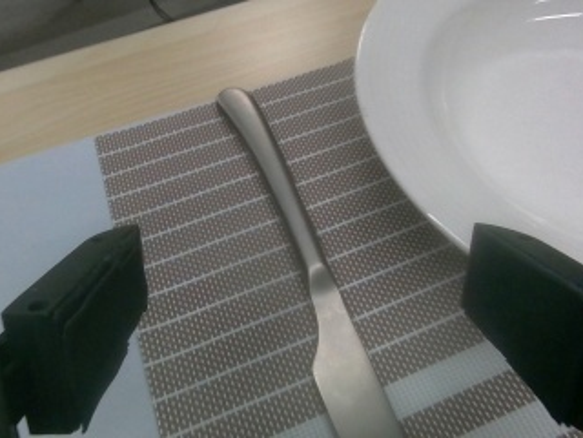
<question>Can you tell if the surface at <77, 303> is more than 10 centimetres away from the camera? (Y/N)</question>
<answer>N.</answer>
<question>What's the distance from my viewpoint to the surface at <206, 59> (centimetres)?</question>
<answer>The camera is 23.2 centimetres from the surface at <206, 59>.</answer>
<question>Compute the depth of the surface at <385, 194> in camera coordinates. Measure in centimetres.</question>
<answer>Roughly 17.6 centimetres from the viewpoint.</answer>
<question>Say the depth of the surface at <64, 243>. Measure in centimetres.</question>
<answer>I'd say 16.3 centimetres.</answer>
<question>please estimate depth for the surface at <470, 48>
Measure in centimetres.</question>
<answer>Roughly 19.5 centimetres from the viewpoint.</answer>
